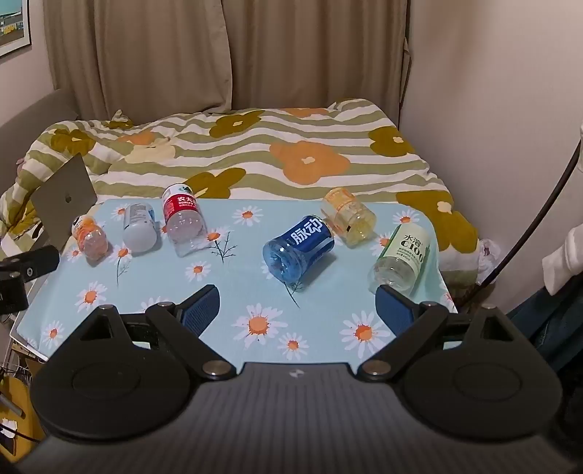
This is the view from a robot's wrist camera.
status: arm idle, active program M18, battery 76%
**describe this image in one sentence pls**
A black two-jaw gripper is over a light blue daisy-print table with several bottles or cans lying and standing on it, next to a bed with a striped floral cover.

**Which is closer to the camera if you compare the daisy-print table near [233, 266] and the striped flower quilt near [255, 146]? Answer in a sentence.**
The daisy-print table is nearer the lens.

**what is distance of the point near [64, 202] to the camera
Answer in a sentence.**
Its depth is about 0.641 meters.

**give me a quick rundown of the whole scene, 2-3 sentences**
A light blue table with a daisy pattern has several drink-like containers on it, including a blue one and a red one. Behind it is a bed with a green and white striped cover with big orange and mustard flowers, and beige curtains hang at the back. Dark gripper jaws fill the bottom of the view, and there's other black equipment at the left and right edges.

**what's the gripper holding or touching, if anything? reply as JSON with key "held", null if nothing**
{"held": null}

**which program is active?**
The active program is M18.

